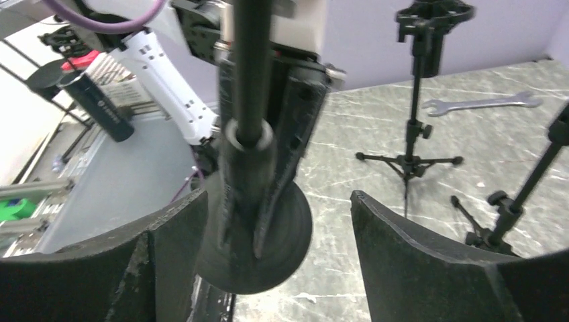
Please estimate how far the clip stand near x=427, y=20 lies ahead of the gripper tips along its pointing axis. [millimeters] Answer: 254 mm from the fingertips.
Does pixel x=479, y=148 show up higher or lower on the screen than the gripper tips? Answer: Pixel x=479, y=148 is higher in the photo.
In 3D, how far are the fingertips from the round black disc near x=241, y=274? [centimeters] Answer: approx 9.4 cm
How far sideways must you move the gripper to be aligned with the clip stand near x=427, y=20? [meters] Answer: 0.163 m to the right, roughly.
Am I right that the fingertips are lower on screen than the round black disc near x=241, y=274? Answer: No.
